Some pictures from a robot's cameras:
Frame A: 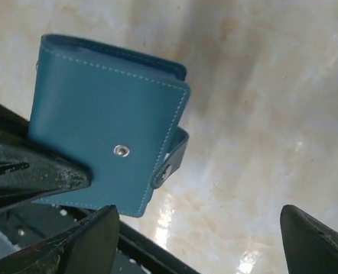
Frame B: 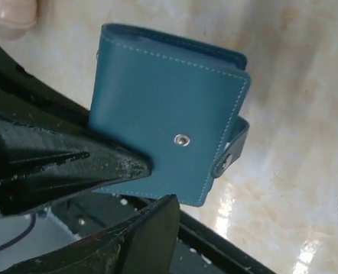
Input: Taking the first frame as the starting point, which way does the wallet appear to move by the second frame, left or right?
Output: right
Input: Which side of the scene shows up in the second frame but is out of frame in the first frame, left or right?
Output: left
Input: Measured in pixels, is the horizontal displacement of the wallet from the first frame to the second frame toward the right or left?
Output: right
